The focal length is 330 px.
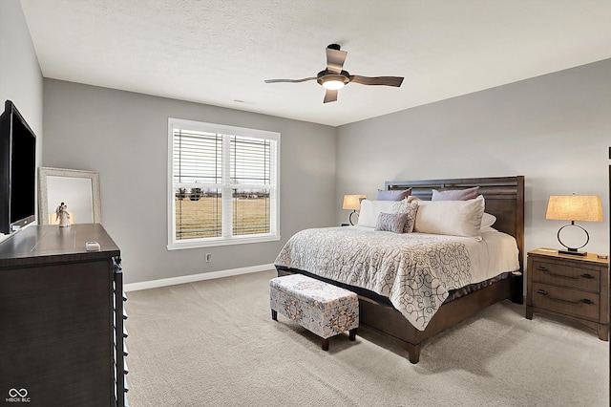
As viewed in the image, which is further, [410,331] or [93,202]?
[93,202]

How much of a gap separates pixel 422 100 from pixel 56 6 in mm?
4206

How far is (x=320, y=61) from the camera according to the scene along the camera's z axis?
331 centimetres

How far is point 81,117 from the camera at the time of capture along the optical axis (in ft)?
13.0

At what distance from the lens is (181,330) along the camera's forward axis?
307cm

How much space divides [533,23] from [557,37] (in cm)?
43

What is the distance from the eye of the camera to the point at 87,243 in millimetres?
1387

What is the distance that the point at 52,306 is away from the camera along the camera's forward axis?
45.3 inches

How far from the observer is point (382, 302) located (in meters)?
2.75

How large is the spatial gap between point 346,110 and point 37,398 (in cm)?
488

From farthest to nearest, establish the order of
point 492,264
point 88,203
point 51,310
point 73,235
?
point 88,203, point 492,264, point 73,235, point 51,310

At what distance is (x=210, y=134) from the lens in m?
4.96

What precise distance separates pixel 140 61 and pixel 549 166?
4543 millimetres

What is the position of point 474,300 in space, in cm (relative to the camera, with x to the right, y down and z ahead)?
(162, 93, 314)

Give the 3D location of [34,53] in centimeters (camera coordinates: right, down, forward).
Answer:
(-254, -140, 305)

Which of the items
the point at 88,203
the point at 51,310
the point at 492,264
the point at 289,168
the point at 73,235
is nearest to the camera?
the point at 51,310

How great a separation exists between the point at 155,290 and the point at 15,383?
338 cm

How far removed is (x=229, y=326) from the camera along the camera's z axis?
124 inches

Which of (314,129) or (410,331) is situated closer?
(410,331)

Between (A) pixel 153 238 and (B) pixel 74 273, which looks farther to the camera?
(A) pixel 153 238

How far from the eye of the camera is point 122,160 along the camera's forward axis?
423 cm

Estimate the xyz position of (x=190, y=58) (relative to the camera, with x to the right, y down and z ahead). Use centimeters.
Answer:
(-114, -143, 322)

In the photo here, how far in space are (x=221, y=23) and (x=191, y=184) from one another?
274 centimetres
